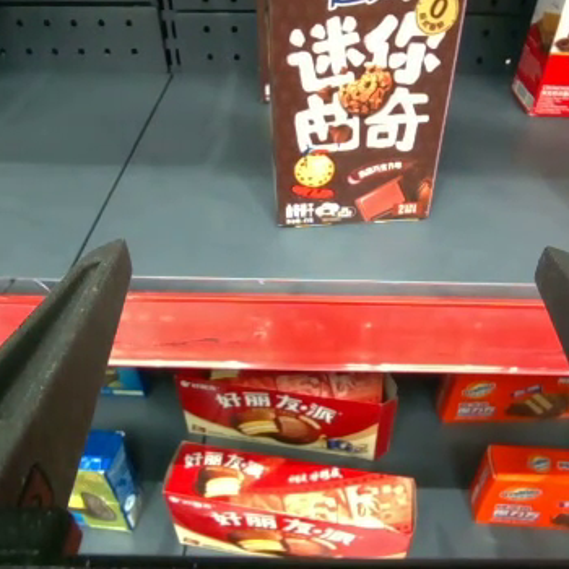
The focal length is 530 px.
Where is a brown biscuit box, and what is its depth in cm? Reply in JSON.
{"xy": [361, 39], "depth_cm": 24.5}
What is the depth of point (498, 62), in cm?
46.8
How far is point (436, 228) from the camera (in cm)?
30.6
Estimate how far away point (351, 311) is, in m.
0.268
